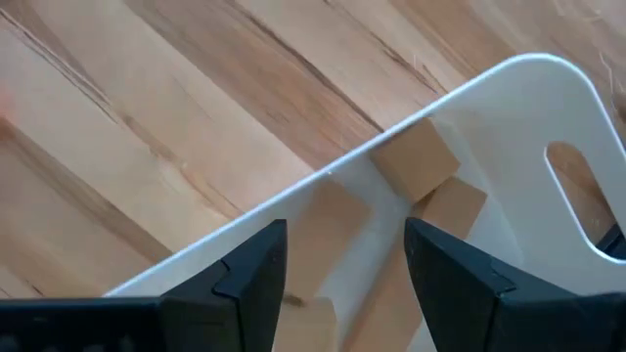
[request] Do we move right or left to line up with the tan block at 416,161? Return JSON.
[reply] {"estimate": "right"}
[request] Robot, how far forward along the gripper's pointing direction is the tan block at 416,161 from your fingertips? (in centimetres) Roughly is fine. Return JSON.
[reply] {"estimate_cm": 6}
